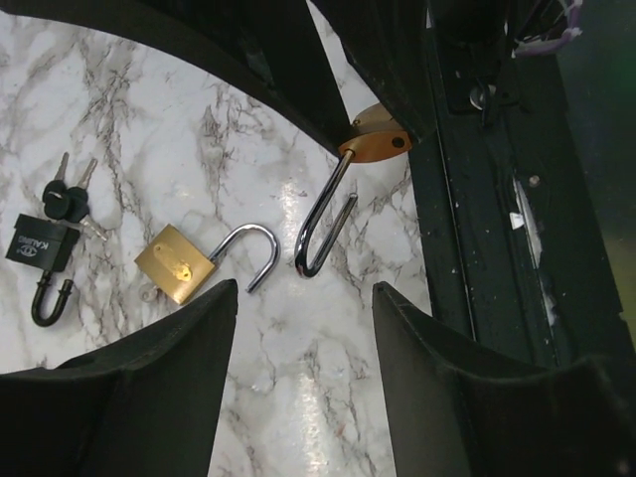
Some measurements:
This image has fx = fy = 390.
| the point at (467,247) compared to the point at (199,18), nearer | point at (199,18) |
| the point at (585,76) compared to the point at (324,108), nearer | point at (324,108) |
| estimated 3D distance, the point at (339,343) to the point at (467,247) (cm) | 14.8 |
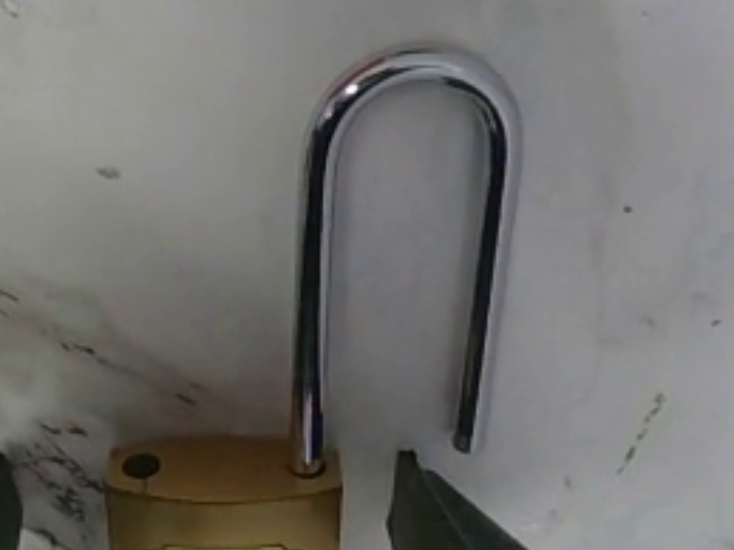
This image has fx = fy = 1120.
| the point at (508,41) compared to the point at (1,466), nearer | point at (508,41) |
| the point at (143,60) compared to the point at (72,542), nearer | point at (143,60) |
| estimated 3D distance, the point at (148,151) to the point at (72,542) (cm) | 6.2 |
